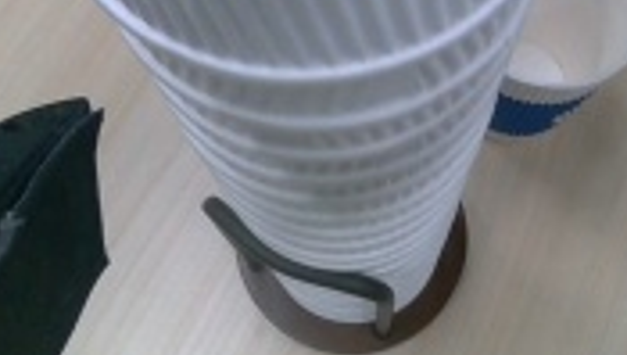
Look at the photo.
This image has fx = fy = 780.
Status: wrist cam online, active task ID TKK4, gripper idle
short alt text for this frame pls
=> Stack of white ribbed cups in a holder
Which lies at a shorter distance from the camera: the spot at pixel column 62, row 41 or the single cup at column 575, row 30?
=> The single cup at column 575, row 30
What depth would a depth sensor at the camera report for the spot at pixel column 252, row 324? Use cm.
=> 36.8cm
How far does the camera sit from the spot at pixel column 596, row 188? Use cm.
=> 38.0cm
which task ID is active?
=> The active task ID is TKK4.
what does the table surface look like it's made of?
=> Light wood or wood-effect laminate
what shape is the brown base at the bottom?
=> Round
